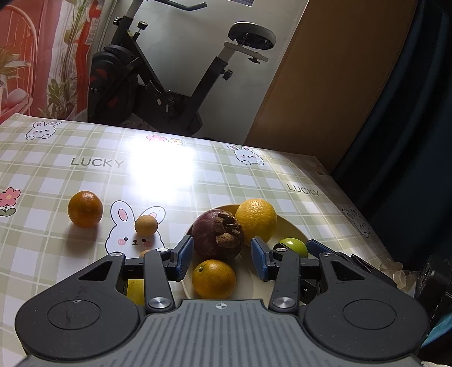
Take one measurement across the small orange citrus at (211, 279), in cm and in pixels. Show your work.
Real span ≈ 4.3 cm
Opposite edges: (191, 279), (236, 279)
Span in pixels = 236 - 191 = 45 px
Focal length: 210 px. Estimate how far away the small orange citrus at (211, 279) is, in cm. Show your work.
Distance from the camera = focal length × real span / span in pixels = 210 × 4.3 / 45 = 20.1 cm
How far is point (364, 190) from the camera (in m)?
0.525
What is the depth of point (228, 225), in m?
0.214
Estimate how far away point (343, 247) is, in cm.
34.1
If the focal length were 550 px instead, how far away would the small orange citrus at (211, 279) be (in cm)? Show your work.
Distance from the camera = focal length × real span / span in pixels = 550 × 4.3 / 45 = 52.6 cm
